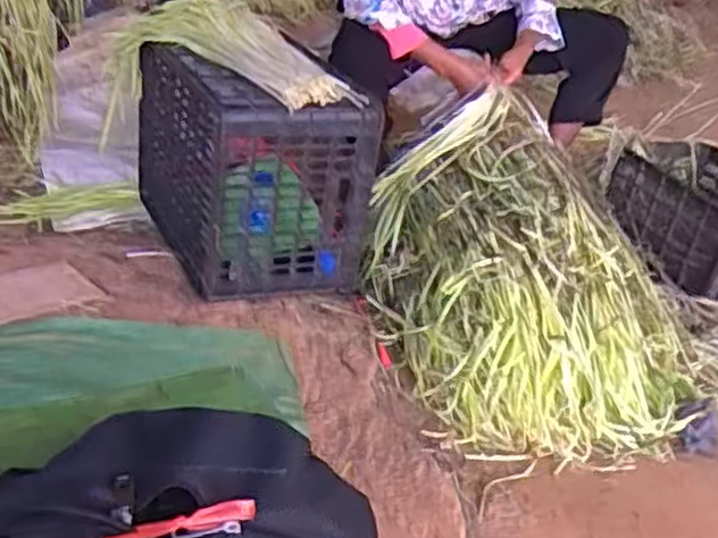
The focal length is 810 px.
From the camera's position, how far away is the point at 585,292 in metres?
1.258

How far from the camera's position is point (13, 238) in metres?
1.436

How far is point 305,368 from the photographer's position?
1.235 metres

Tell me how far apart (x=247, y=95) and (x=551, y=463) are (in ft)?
2.345

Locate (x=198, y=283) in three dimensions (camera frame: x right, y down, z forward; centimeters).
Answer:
(-26.2, 2.5, 131.8)

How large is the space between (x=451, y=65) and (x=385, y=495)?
978 mm

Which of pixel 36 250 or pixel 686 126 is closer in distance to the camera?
pixel 36 250

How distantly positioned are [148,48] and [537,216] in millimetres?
713

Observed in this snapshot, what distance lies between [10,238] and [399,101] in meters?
0.855

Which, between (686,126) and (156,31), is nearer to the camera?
(156,31)

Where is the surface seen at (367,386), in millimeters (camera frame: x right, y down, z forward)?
(13, 184, 1241)

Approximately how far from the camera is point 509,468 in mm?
1149

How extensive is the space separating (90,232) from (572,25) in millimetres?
1107

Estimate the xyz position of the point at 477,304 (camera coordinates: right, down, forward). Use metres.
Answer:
(0.185, 0.058, 1.259)

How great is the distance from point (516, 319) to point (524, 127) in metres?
0.441

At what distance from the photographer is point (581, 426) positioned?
1208mm

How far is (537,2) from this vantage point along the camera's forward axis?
5.934 feet

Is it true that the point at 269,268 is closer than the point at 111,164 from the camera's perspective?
Yes

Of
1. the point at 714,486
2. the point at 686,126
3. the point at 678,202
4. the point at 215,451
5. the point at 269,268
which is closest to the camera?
the point at 215,451

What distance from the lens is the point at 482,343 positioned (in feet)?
4.055

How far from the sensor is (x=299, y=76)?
49.19 inches

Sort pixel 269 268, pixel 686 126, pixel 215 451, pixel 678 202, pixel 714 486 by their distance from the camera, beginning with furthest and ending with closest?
pixel 686 126 > pixel 678 202 > pixel 269 268 > pixel 714 486 > pixel 215 451

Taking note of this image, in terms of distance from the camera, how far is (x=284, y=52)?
1.335 metres
